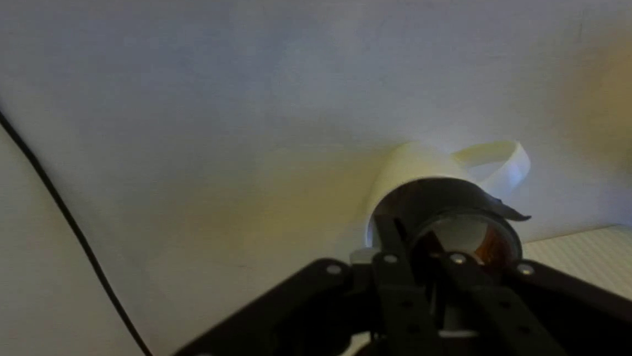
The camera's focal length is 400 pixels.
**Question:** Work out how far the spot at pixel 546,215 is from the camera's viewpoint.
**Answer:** approx. 33.6 centimeters

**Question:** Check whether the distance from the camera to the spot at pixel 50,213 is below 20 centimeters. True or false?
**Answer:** false

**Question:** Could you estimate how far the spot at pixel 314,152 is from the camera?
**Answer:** approx. 34.9 centimeters

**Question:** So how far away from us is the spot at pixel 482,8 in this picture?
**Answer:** approx. 28.7 centimeters

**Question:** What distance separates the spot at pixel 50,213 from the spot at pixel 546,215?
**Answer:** approx. 47.5 centimeters

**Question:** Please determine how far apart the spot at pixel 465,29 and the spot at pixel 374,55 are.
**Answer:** approx. 6.8 centimeters

